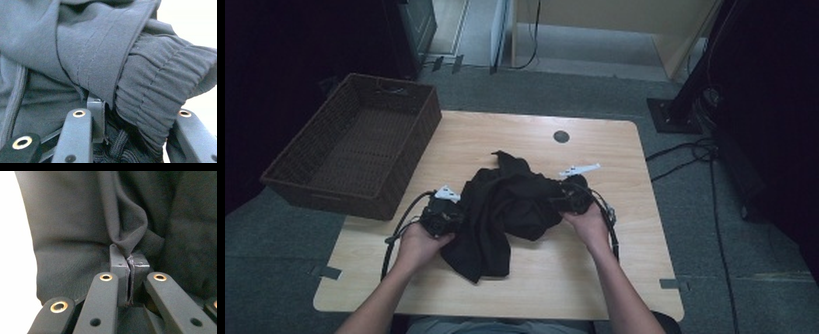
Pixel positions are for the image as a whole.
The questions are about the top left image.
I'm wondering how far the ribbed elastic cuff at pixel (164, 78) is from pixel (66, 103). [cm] 10.5 centimeters.
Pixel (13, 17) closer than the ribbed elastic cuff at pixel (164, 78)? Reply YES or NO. NO.
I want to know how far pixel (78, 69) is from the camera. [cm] 9.0 centimeters.
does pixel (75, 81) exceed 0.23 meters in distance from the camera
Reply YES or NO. NO.
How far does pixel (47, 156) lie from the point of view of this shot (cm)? 6.6 centimeters.
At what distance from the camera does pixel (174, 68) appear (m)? 0.072 meters.
